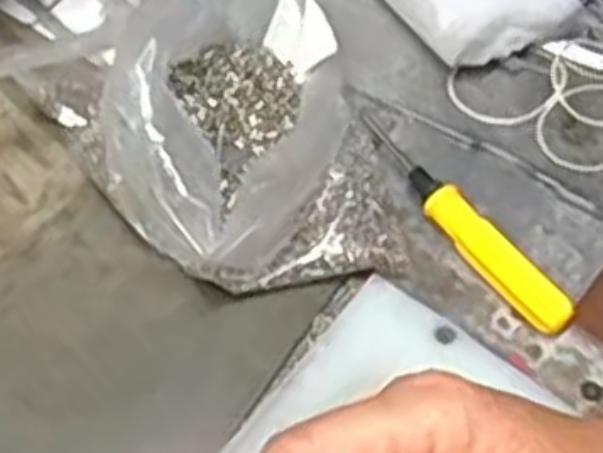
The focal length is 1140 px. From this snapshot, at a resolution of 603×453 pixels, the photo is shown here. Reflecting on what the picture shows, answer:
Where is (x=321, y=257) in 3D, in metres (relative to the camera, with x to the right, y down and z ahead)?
(0.007, 0.011, 0.421)

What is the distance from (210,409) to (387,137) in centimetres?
14.2

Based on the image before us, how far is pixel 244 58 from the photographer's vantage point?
0.477 m

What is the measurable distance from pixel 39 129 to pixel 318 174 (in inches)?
4.62

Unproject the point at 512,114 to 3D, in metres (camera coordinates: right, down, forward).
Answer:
(0.088, -0.047, 0.484)

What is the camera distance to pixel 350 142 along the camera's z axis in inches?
17.80

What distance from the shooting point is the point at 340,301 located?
42.8cm

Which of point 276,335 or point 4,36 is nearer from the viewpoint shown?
point 276,335

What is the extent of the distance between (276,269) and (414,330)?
0.055m

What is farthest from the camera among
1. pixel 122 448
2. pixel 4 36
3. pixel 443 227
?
pixel 4 36

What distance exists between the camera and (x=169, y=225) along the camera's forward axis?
15.58 inches

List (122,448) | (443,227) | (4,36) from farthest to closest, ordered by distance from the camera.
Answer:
(4,36)
(443,227)
(122,448)

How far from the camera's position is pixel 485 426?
268 millimetres

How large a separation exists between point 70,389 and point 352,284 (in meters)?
0.111

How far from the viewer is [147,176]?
39.8 cm

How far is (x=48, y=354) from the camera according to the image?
0.404 m

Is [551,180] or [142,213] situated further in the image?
[551,180]

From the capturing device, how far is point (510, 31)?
48.6 centimetres

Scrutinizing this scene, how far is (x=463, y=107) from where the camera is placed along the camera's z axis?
48.4cm

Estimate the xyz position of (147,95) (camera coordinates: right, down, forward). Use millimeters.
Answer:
(-55, -46, 402)

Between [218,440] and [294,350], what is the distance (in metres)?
0.044

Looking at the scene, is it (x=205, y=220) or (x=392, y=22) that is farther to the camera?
(x=392, y=22)

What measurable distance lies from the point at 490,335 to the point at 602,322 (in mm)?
42
